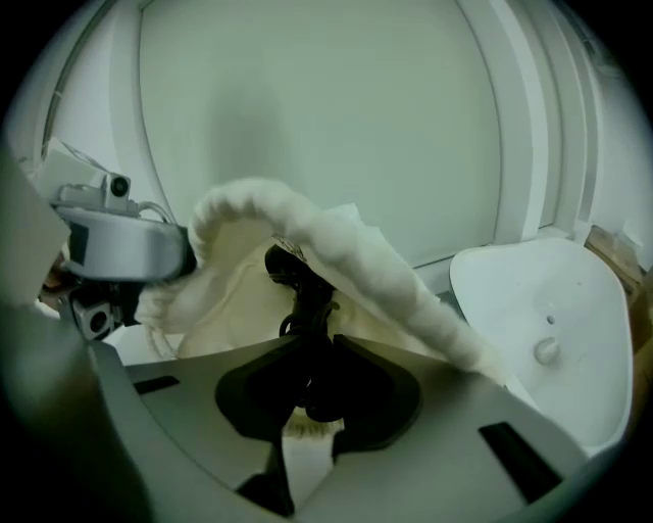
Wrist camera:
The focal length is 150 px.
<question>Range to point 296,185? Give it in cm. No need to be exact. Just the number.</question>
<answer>49</answer>
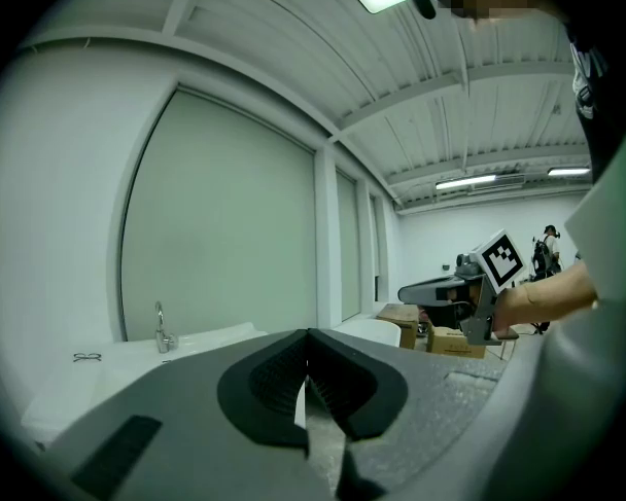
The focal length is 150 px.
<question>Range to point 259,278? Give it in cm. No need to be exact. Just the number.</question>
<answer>114</answer>
